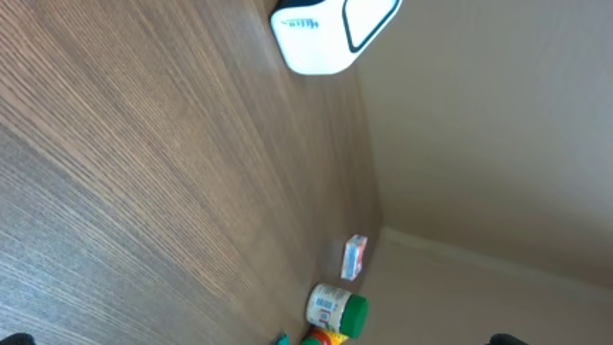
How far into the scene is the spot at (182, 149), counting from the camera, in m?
That's 0.354 m.

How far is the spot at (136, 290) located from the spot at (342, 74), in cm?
approx 40.9 cm

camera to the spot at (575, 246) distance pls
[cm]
Close to 85.0 cm.

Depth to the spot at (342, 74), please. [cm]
I'd estimate 63.3 cm.

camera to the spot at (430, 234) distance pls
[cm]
Approximately 104.3 cm.

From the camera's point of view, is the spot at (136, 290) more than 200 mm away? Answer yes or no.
Yes.

